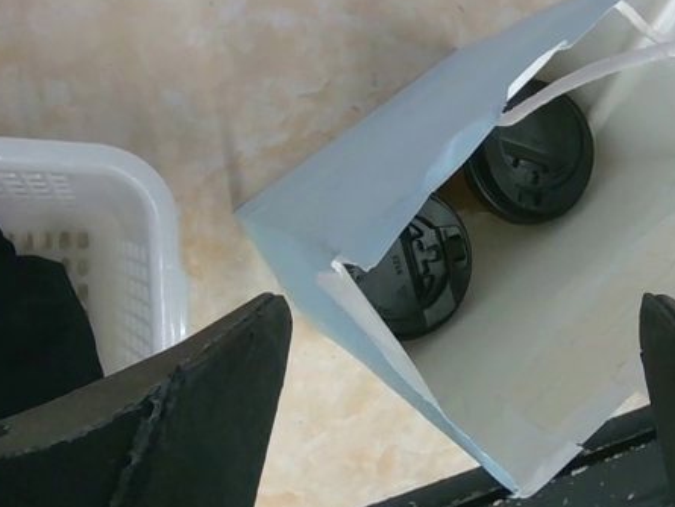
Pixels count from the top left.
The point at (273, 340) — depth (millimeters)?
The camera is 143 mm from the point at (273, 340).
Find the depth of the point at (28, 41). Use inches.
Looks like 16.6 in.
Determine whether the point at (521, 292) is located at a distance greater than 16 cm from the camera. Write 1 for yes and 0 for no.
1
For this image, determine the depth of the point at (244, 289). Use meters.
I'd estimate 0.465 m.
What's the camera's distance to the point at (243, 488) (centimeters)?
That's 12.6 cm.
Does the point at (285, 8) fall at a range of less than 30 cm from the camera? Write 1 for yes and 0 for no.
0
